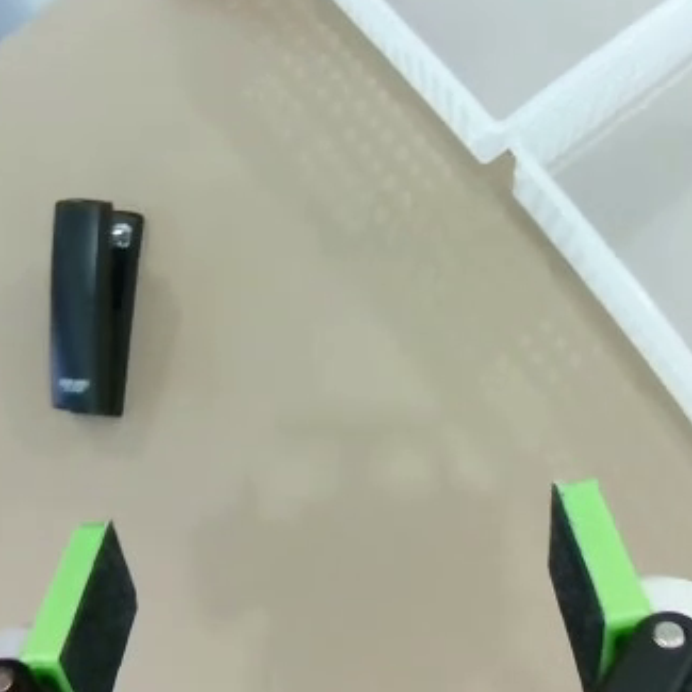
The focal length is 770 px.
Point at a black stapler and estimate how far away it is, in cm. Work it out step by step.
Position in the image: (96, 239)
Opposite edges: (78, 413), (101, 201)
Size in the image = √((101 - 78)² + (413 - 201)²) = 213 px
Actual size ≈ 11.3 cm
Depth = focal length × actual size / size in the image = 770 × 11.3 / 213 = 40.8 cm
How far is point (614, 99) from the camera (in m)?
0.40
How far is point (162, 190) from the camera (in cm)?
45.2
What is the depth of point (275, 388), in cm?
42.0
